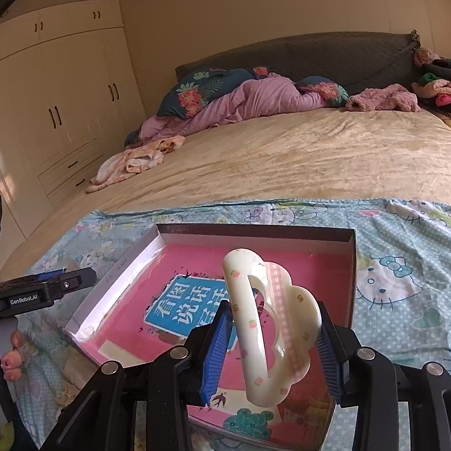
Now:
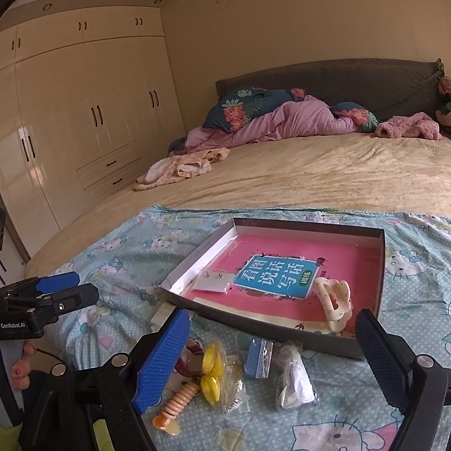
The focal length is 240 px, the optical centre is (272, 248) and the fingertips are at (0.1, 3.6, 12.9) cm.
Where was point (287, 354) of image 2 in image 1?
[195, 448]
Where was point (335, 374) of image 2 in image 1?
out of view
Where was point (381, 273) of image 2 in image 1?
[351, 299]
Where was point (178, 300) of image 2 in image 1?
[79, 348]
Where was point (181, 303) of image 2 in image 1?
[83, 353]
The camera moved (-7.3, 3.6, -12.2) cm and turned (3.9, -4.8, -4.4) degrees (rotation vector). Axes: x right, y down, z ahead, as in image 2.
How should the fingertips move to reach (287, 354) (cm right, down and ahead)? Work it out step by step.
In image 1: (195, 448)
Lens distortion: too large to triangulate
Depth by eye ≈ 23.7 cm
Right of the camera ≈ 1.6 cm
Down from the camera ≈ 11.2 cm
Offset = (right, down, depth) − fingertips = (1.6, 11.2, 23.7) − (0.1, 3.6, 12.9) = (1.5, 7.6, 10.8) cm
Would closing now pinch that exact spot? no
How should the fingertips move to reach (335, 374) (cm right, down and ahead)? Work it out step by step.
In image 1: out of view, so can't triangulate
Depth by eye ≈ 22.8 cm
Right of the camera ≈ 6.9 cm
Down from the camera ≈ 13.6 cm
Offset = (right, down, depth) − fingertips = (6.9, 13.6, 22.8) − (0.1, 3.6, 12.9) = (6.8, 10.0, 9.9) cm
Would closing now pinch that exact spot? no
